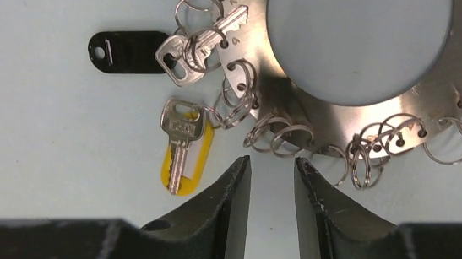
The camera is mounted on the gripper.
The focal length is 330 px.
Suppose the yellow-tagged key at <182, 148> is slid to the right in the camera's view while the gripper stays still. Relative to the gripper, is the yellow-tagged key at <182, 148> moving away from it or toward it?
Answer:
Toward it.
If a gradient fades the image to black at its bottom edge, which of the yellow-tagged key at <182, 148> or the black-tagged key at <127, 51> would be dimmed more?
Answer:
The yellow-tagged key.
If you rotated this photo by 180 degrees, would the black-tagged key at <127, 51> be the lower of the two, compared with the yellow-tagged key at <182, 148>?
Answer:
Yes.
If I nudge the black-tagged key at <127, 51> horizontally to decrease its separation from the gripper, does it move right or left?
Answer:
Right.
